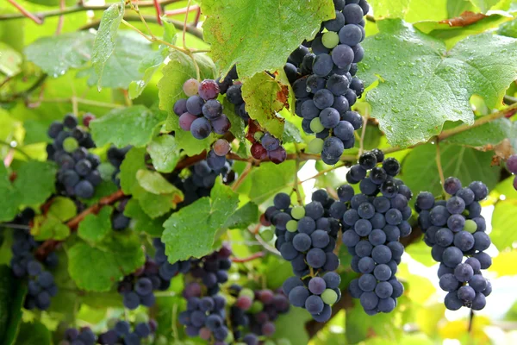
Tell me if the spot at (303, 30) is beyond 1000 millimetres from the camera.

No.

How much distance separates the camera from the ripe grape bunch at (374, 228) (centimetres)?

75 centimetres or so.

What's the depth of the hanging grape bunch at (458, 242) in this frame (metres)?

Estimated at 0.74 metres.

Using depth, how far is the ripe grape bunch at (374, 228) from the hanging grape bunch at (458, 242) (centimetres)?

My estimate is 8 centimetres.

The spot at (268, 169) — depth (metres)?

That's 0.92 metres.

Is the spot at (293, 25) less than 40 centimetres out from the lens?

No.

